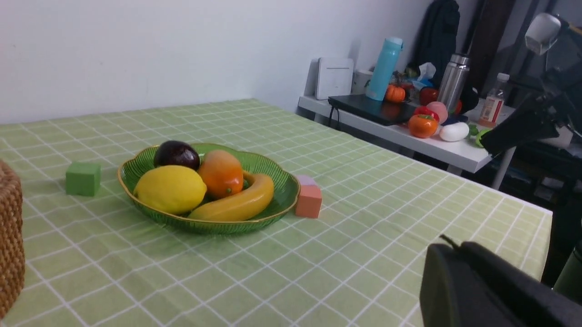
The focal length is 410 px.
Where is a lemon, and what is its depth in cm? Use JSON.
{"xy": [170, 189], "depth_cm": 50.5}
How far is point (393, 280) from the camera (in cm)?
53.0
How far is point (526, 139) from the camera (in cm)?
43.5
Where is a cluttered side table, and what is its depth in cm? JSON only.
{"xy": [459, 157], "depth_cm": 112.4}
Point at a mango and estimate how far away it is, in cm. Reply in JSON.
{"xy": [220, 173], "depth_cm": 56.6}
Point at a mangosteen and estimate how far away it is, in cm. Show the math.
Position in the image: (176, 154)
Edges: (155, 152), (199, 156)
Apparent size = sqrt((199 - 155)^2 + (156 - 152)^2) = 44 px
True size ≈ 6.0 cm
Depth = focal length * true size / apparent size = 410 * 6.0 / 44 = 55.9 cm
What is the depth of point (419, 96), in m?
1.695
